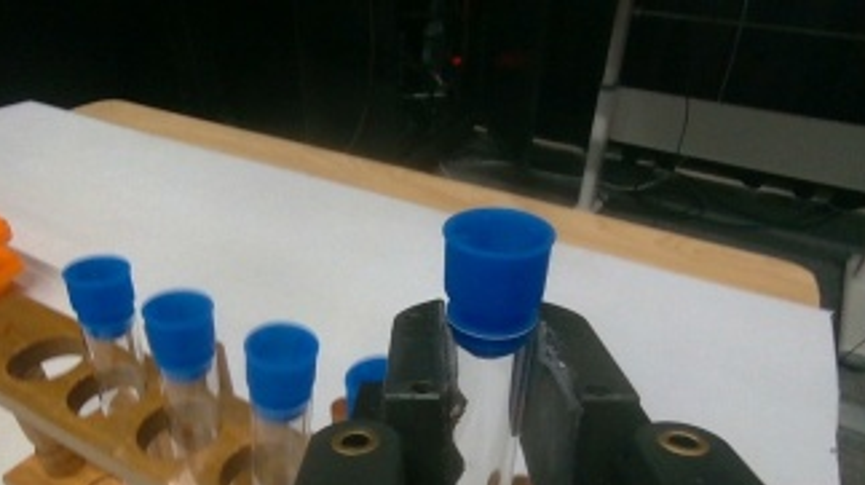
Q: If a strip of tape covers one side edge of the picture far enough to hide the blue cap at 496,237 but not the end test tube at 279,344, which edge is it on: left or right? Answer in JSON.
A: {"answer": "right"}
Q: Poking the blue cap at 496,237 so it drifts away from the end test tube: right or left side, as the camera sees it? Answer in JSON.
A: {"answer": "left"}
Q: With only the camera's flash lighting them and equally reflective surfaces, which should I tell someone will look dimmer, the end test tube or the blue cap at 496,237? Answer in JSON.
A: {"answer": "the end test tube"}
